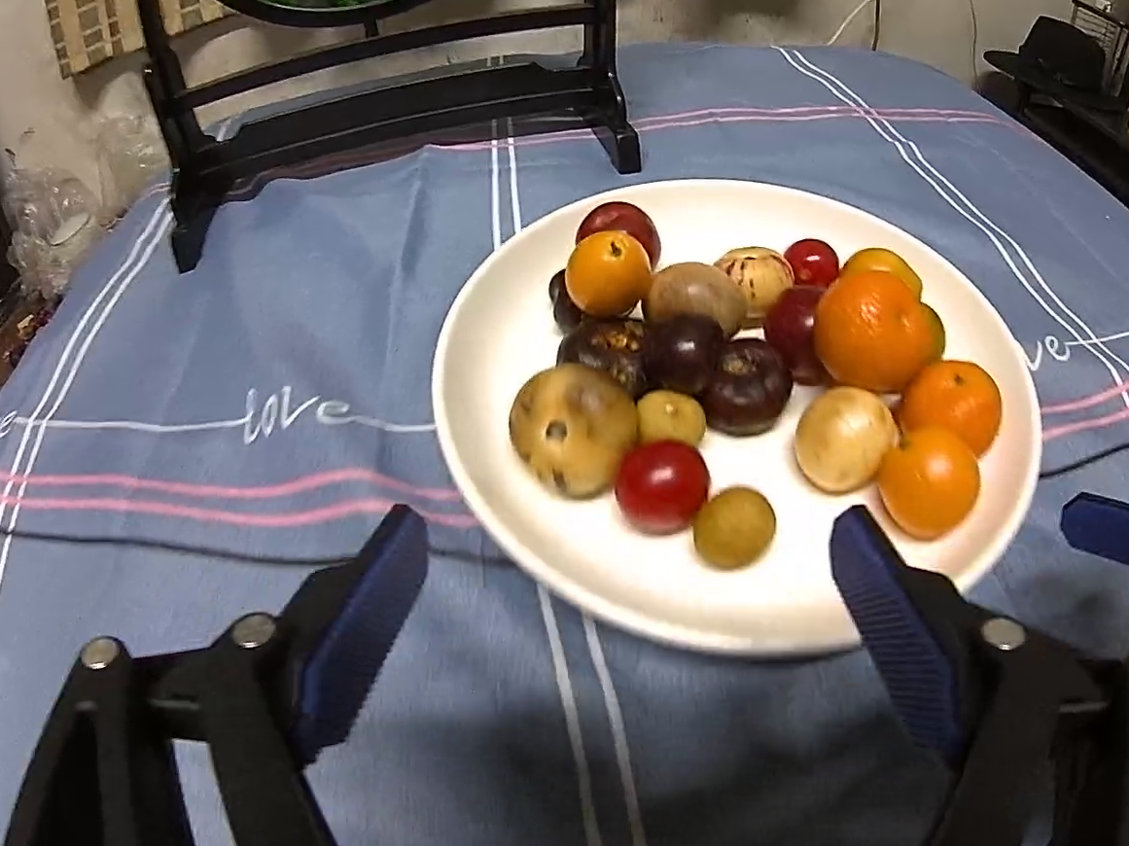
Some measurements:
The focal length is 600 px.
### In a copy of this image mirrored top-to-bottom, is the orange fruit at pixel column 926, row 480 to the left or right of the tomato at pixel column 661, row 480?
Right

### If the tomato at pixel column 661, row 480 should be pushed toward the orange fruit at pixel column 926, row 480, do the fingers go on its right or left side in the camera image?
Left

